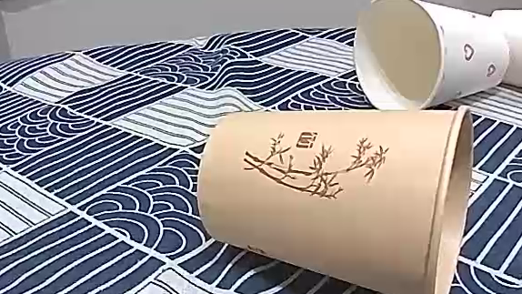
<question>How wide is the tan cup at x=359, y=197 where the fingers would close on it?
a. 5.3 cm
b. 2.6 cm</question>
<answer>a</answer>
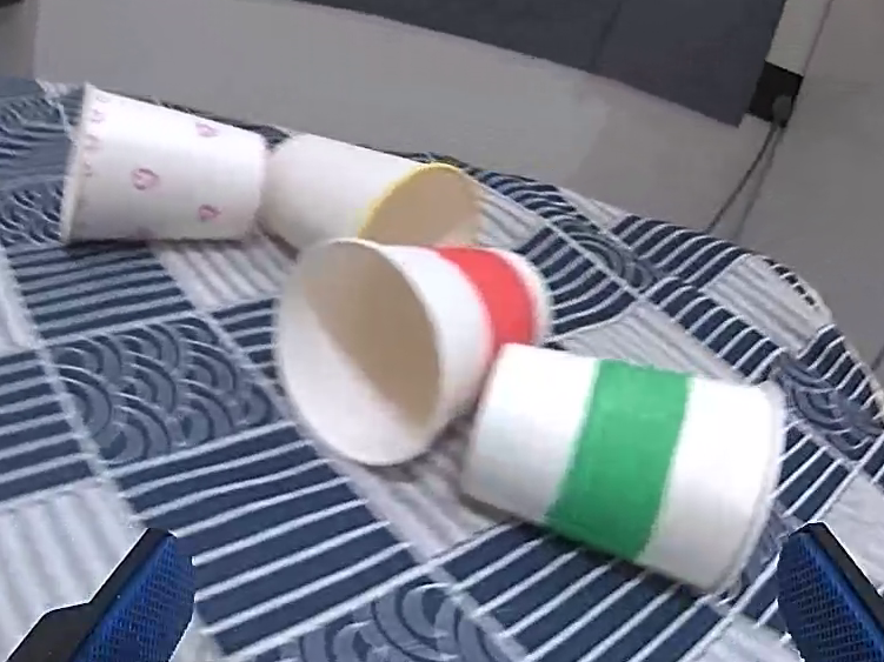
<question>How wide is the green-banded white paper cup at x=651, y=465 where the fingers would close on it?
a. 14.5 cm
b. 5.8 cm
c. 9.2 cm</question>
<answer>b</answer>
